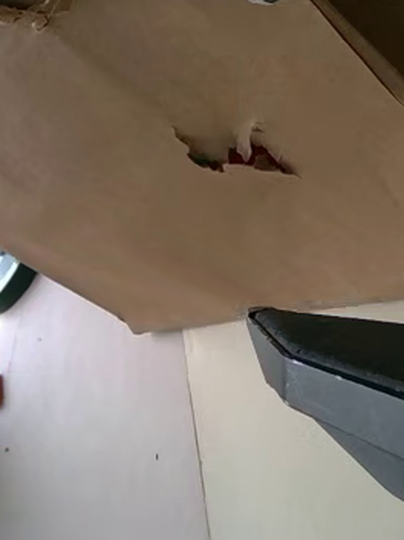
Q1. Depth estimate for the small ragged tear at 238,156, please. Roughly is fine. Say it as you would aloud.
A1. eighteen centimetres

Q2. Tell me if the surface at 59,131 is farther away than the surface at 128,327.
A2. no

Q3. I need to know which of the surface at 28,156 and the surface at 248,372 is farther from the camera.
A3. the surface at 248,372

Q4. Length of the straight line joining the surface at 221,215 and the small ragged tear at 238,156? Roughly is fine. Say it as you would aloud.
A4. three centimetres

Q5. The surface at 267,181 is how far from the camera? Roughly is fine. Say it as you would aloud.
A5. eighteen centimetres

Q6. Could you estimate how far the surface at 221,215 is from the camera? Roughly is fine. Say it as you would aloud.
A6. twenty centimetres

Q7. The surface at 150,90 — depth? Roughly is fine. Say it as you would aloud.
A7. sixteen centimetres

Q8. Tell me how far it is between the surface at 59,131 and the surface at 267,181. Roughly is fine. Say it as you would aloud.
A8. seven centimetres

